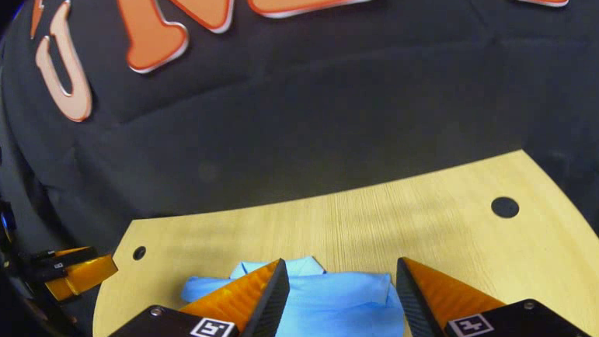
What's the 3D distance the spot at pixel (478, 74) to the spot at pixel (306, 46)? [centimeters]
It comes to 22.8 cm.

please estimate depth for the spot at pixel (478, 74)
[centimeters]
Maybe 24.4 cm.

how far apart the spot at pixel (308, 140) and the spot at pixel (497, 284)
[centimeters]
approx 36.2 cm

please estimate depth for the spot at pixel (306, 46)
[centimeters]
Somewhere near 24.9 cm.

Between the spot at pixel (497, 284) and the spot at pixel (276, 253), which is nearer the lens?
Going with the spot at pixel (497, 284).

